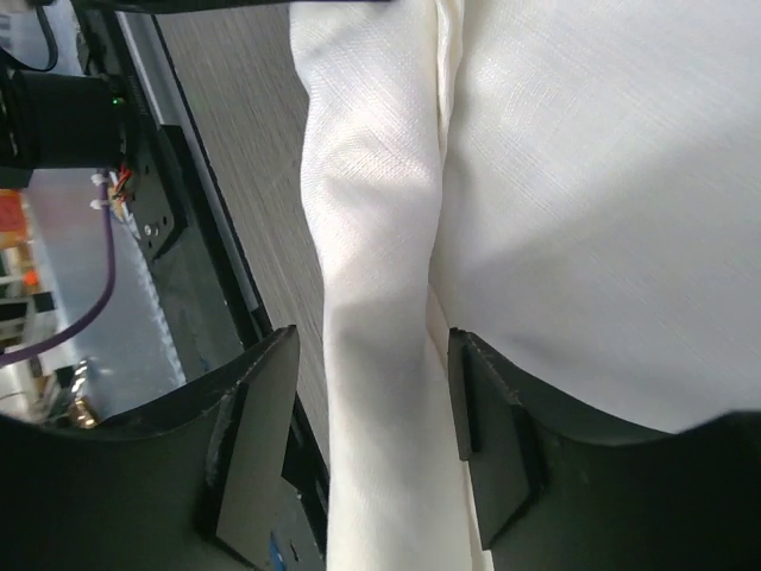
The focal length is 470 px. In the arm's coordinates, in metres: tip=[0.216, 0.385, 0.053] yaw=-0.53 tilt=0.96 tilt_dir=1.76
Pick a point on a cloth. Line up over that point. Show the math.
Cloth: pixel (542, 161)
Spot straight below the gripper: (373, 341)
Error right in the picture ~ 0.036 m
Error up in the picture ~ 0.057 m
Picture right, in the arm's axes = (cos(yaw), sin(yaw)) = (cos(-0.53), sin(-0.53)) = (0.863, -0.506)
Picture up, in the arm's axes = (-sin(yaw), cos(yaw)) = (0.506, 0.863)
Move = error right * picture right + error up * picture up = 0.036 * (0.863, -0.506) + 0.057 * (0.506, 0.863) = (0.060, 0.031) m
New position = tip + move = (0.216, 0.385) + (0.060, 0.031) = (0.276, 0.416) m
Length of the move = sqrt(0.060**2 + 0.031**2) = 0.068 m
Lined up before moving (within 0.02 m)? 0.068 >= 0.02, so no
